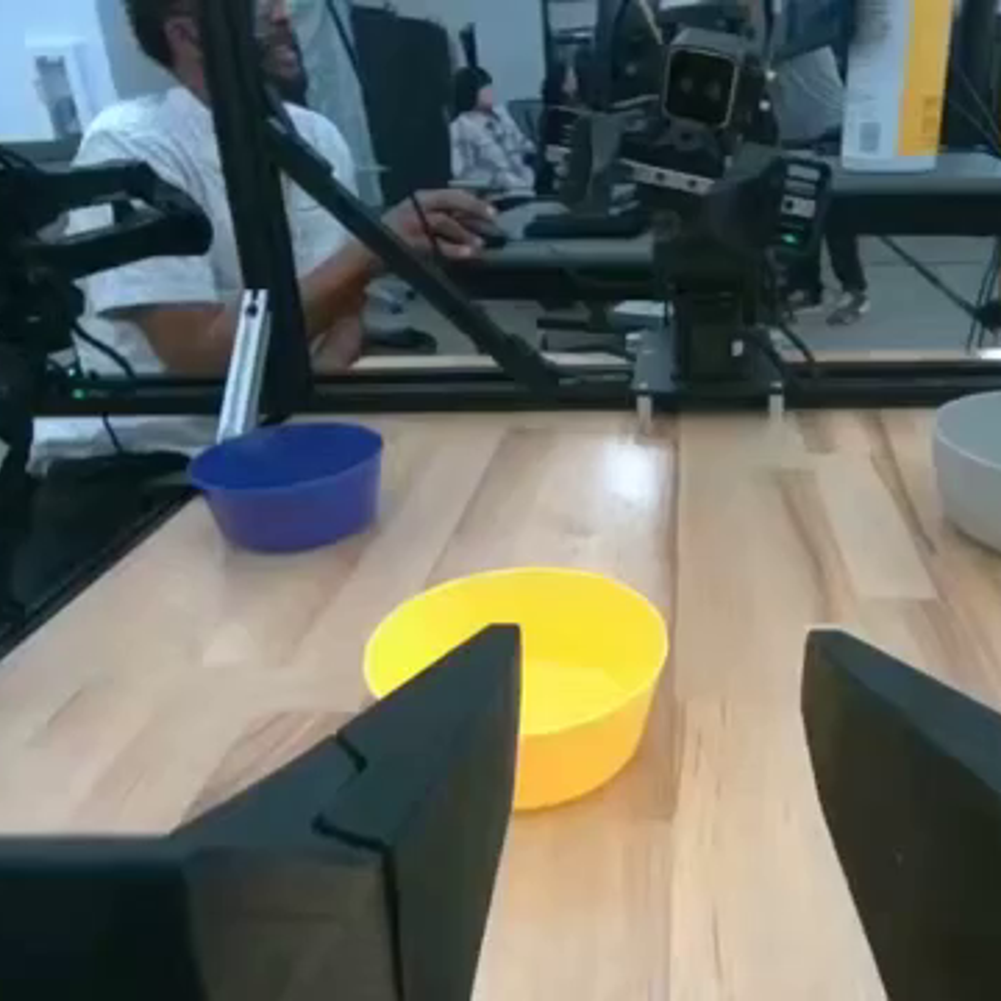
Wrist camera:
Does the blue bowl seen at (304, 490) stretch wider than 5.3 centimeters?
yes
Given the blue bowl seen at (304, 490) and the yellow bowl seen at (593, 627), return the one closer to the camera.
the yellow bowl
